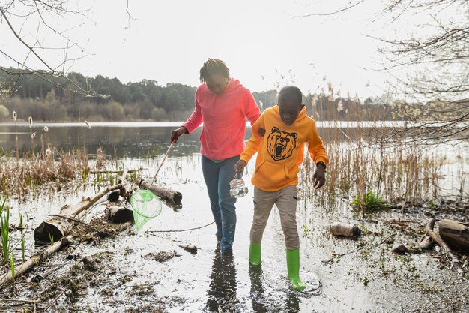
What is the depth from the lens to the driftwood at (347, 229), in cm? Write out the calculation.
Opposite edges: (329, 228), (361, 232)
Actual size parallel to the image plane ≈ 40.2 cm
Apparent size = √((361 - 329)² + (232 - 228)²) = 32 px
Focal length ≈ 370 px
Depth = focal length × actual size / apparent size = 370 × 40.2 / 32 = 464.8 cm
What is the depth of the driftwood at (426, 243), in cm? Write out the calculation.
Opposite edges: (419, 248), (432, 238)
Actual size parallel to the image plane ≈ 19.1 cm
Apparent size = √((432 - 419)² + (248 - 238)²) = 16 px
Depth = focal length × actual size / apparent size = 370 × 19.1 / 16 = 441.7 cm
